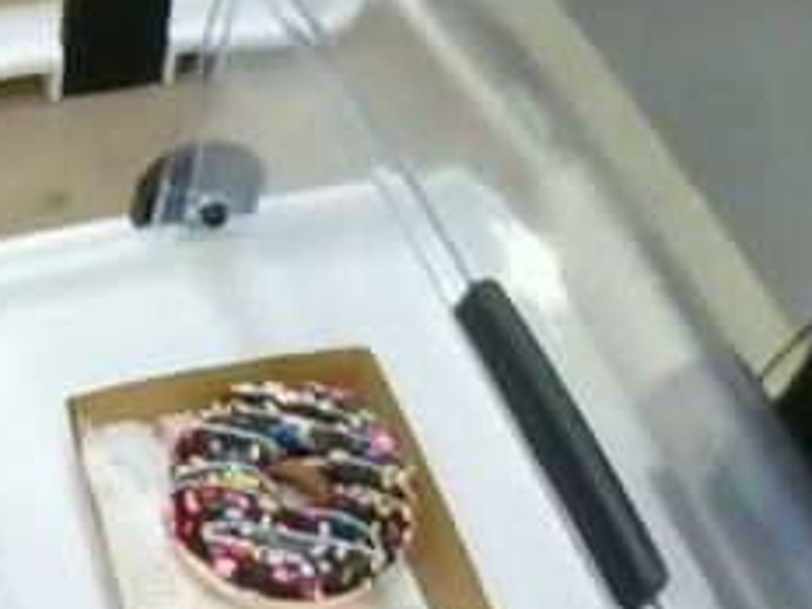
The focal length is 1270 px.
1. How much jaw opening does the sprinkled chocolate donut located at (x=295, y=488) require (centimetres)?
Looks like 8.9 centimetres.
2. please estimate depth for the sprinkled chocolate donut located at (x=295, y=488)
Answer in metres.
0.477 metres or so.
